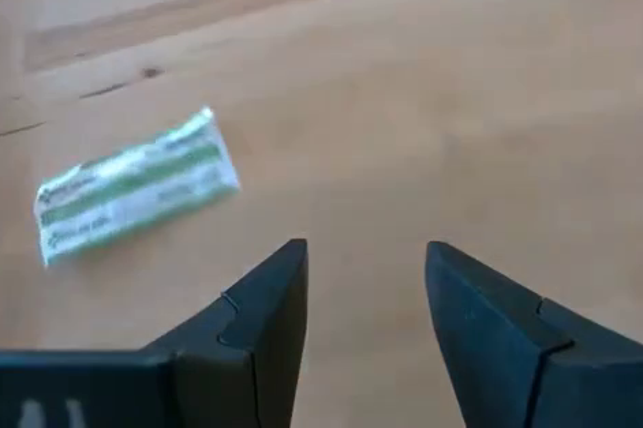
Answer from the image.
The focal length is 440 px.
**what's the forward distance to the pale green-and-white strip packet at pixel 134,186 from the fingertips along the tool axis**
9.1 cm

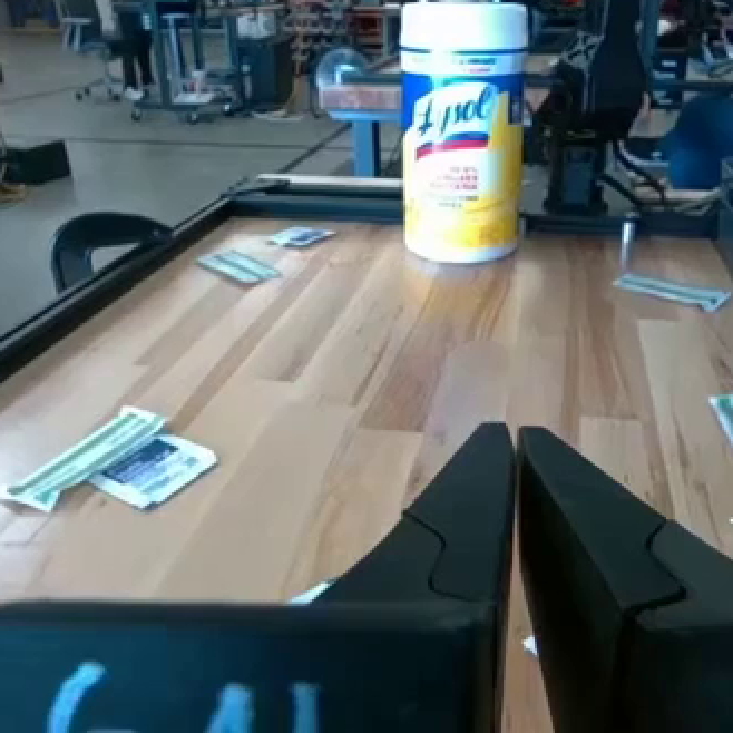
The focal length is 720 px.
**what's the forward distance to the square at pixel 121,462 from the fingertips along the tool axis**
23.9 cm

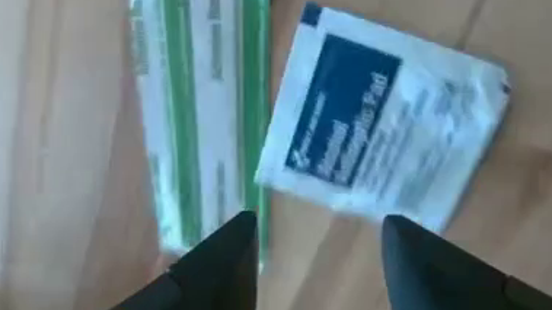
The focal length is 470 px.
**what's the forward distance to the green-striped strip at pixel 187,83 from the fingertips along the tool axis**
2.7 cm

